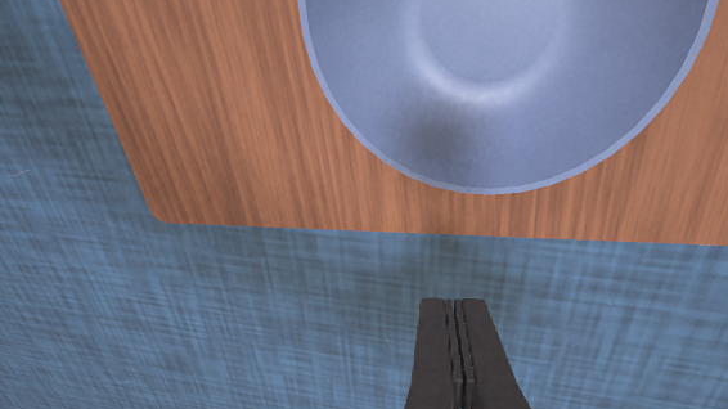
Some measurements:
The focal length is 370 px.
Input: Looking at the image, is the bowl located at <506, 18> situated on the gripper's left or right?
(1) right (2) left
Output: 1
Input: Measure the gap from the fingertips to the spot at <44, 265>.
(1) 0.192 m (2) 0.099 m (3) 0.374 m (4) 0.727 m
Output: 3
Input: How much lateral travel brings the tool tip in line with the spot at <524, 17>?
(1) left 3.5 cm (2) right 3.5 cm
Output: 2
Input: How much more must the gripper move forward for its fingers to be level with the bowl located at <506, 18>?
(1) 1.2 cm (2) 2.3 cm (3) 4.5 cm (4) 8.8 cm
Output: 4
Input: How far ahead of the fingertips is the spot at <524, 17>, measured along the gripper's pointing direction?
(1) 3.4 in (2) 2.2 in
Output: 1
